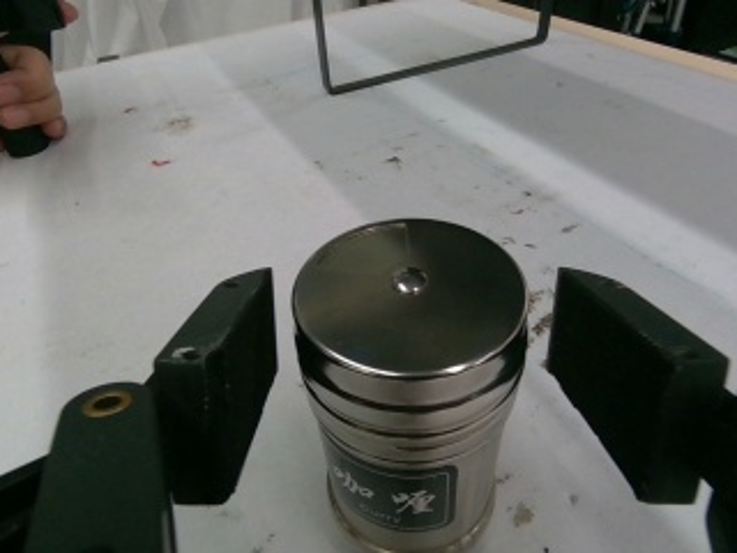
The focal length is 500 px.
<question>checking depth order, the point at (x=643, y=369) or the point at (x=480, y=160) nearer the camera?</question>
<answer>The point at (x=643, y=369)</answer>
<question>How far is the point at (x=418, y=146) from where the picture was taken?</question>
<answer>0.293m</answer>
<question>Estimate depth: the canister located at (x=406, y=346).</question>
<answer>0.076m</answer>
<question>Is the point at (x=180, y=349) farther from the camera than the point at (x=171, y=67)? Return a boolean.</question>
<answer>False</answer>
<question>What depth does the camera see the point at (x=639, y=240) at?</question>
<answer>0.215m</answer>
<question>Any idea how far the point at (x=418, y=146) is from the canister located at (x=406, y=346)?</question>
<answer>0.235m</answer>
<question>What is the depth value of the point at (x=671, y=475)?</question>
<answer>0.071m</answer>
